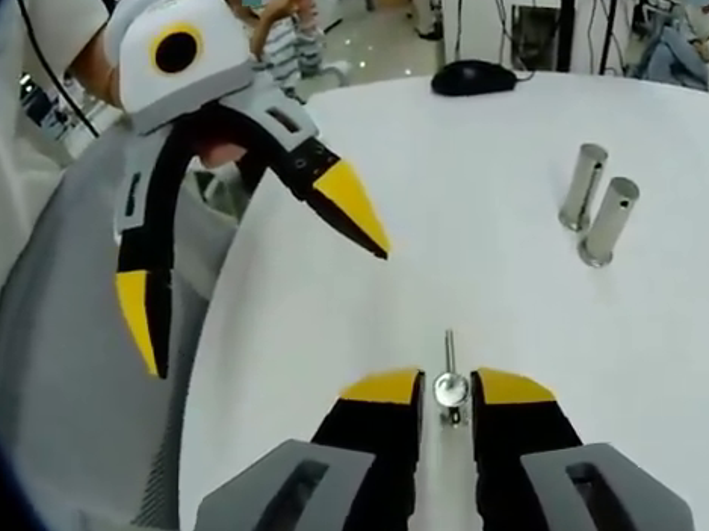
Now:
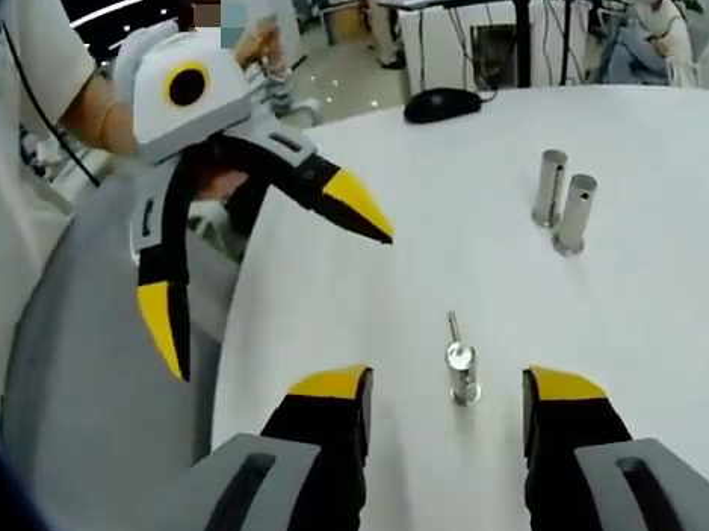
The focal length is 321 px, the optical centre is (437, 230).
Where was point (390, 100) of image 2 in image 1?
[425, 70]
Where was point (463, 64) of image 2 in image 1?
[501, 40]
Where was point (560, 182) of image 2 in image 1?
[596, 181]
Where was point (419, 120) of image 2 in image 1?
[448, 92]
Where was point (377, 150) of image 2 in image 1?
[398, 120]
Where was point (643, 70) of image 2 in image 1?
[684, 73]
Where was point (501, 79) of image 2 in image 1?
[538, 61]
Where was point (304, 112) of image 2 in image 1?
[332, 74]
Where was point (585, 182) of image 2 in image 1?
[627, 188]
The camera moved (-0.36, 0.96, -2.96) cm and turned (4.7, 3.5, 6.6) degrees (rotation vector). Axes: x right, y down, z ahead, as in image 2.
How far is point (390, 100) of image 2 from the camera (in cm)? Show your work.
In image 1: (425, 70)
Lens distortion: too large to triangulate
Depth by eye ≈ 244.9 cm
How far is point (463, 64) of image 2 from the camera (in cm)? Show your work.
In image 1: (501, 40)
Lens distortion: too large to triangulate
Depth by eye ≈ 179.7 cm
